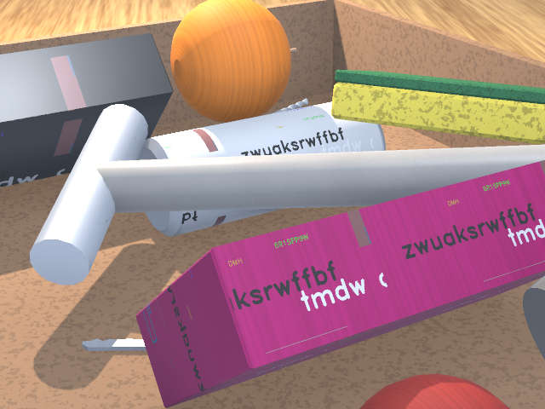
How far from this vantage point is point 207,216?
475 millimetres

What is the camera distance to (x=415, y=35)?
0.610m

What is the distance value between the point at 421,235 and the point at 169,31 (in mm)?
367

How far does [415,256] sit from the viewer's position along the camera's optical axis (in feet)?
0.999

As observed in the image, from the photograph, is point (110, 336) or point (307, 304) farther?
point (110, 336)

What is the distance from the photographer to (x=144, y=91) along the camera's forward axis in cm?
51.2

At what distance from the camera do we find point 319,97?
2.307 ft

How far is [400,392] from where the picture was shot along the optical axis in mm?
267

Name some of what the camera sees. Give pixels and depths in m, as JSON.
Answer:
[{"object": "box", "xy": [343, 280], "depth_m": 0.292}]

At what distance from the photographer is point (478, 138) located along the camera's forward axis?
57.8 cm

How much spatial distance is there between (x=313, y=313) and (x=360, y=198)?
0.445 feet

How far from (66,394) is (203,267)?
11.2cm

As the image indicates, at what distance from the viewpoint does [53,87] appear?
0.493 m

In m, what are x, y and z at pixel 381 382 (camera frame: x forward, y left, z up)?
(0.368, -0.044, -0.071)

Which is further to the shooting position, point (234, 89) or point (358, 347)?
point (234, 89)

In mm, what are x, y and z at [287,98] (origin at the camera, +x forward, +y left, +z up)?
(698, -11, 81)

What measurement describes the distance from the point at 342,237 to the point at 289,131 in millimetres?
204

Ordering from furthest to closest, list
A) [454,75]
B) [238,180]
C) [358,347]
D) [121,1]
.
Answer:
1. [121,1]
2. [454,75]
3. [238,180]
4. [358,347]
